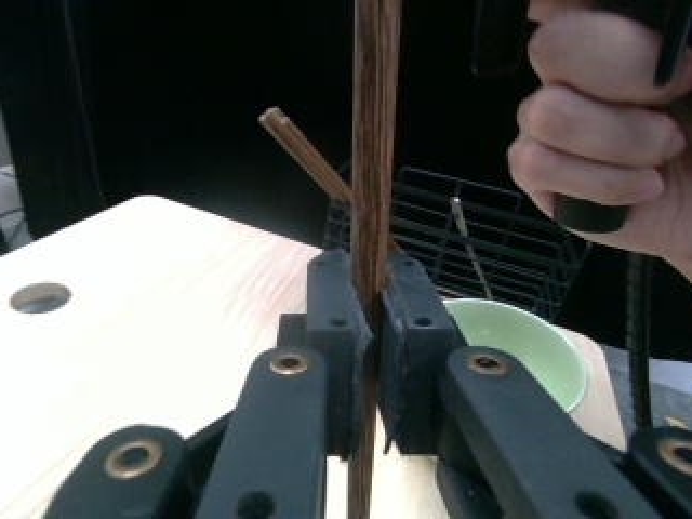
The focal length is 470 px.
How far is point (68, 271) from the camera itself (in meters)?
0.45

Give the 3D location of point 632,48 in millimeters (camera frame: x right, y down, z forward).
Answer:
(90, -66, 152)

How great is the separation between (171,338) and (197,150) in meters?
1.01

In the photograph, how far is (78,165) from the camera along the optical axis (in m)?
1.40

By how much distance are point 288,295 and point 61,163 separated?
1233 mm

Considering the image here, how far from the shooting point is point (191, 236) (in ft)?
1.83

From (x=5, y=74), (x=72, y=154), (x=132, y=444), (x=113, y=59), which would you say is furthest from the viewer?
(x=72, y=154)

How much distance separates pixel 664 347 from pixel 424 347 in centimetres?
177.3

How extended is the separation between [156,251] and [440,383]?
494 mm

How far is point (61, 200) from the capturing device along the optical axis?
142.3cm

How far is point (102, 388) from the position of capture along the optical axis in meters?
0.34

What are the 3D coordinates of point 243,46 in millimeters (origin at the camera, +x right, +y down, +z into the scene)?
(-249, -514, 1113)

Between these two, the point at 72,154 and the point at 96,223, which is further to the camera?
the point at 72,154

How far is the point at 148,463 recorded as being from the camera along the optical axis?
0.178ft

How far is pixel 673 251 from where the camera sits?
0.683 feet

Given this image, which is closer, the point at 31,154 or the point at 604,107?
the point at 604,107

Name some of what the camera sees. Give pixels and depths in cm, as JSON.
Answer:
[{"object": "stick", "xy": [373, 163], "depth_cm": 8.7}]

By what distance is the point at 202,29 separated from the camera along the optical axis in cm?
113.5
